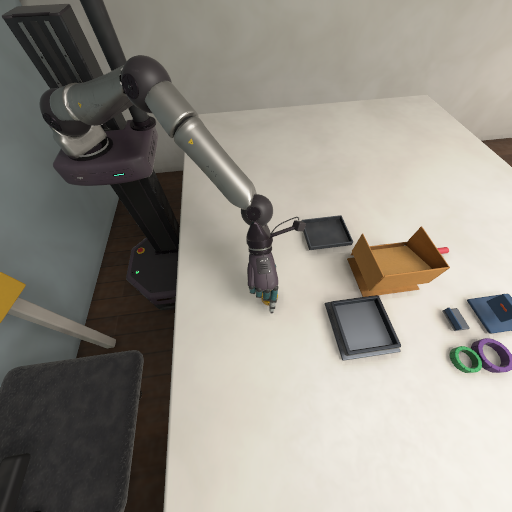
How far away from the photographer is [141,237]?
5.985ft

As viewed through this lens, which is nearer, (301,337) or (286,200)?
(301,337)

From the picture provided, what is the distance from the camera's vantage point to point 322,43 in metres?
1.589

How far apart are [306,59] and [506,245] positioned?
1708 millimetres

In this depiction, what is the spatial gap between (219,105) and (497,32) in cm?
210.8

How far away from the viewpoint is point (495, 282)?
0.711m

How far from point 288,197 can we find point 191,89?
1418 mm

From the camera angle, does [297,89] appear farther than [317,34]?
Yes

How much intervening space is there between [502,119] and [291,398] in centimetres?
338.3

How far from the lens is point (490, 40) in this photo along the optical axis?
1.707 m

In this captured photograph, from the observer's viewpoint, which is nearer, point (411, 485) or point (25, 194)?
point (411, 485)

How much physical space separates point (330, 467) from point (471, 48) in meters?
2.797

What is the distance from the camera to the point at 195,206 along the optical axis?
0.910 metres

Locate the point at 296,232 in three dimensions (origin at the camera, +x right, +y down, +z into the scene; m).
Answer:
(0.147, -0.085, 0.831)

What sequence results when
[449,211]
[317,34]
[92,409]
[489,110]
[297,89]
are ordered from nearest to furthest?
[92,409], [449,211], [317,34], [297,89], [489,110]

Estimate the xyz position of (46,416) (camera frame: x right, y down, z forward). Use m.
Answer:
(-0.670, 0.514, 0.732)

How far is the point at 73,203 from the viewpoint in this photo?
4.874 ft

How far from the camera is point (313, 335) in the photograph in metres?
0.635

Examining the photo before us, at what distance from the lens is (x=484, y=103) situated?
2.110 metres

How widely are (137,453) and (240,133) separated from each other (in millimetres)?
1672

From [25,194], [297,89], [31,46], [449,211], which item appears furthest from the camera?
[297,89]

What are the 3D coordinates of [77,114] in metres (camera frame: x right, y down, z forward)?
(-0.446, -0.354, 0.572)

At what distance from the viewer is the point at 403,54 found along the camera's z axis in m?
1.707
